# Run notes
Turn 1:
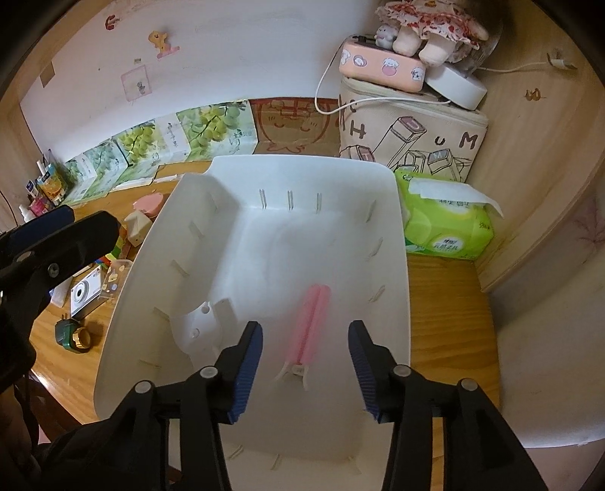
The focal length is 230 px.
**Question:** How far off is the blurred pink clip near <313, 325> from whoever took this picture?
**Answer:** about 21.3cm

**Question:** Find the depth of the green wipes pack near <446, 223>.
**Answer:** about 22.6cm

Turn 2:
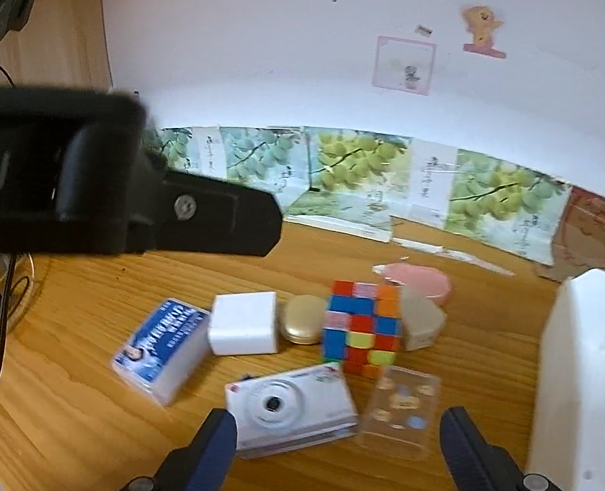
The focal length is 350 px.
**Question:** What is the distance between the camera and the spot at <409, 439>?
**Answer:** about 19.4cm

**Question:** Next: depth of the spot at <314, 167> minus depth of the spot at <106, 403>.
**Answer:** about 26.3cm

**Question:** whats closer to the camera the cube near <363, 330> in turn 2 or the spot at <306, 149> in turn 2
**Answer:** the cube near <363, 330> in turn 2

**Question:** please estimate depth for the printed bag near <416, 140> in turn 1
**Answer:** about 23.1cm

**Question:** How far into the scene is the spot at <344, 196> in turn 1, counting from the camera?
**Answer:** about 27.9cm

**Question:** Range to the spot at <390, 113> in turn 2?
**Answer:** about 42.9cm

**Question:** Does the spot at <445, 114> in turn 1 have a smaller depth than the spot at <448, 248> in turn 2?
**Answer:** yes

